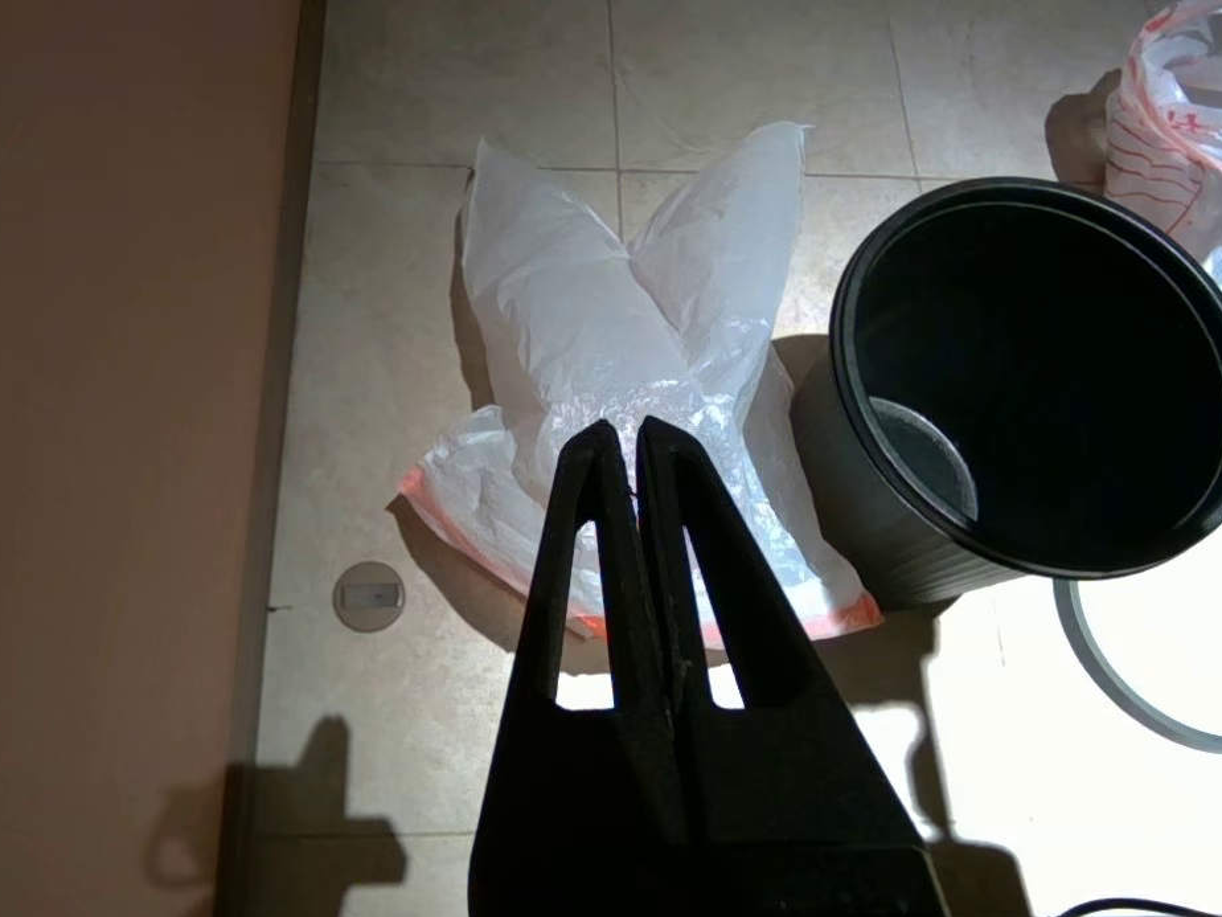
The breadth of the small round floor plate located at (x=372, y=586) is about 0.061 m.
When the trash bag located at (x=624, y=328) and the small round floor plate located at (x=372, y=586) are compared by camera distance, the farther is the small round floor plate.
